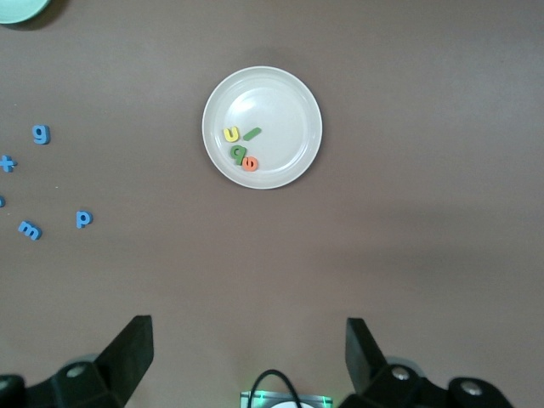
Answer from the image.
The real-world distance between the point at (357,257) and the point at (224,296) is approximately 11 inches.
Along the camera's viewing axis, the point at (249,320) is 26 inches out.
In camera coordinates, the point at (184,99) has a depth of 22 inches.
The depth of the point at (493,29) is 20 inches.
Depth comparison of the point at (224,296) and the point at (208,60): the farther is the point at (224,296).
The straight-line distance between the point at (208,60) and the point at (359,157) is 12 inches.
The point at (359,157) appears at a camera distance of 22 inches.
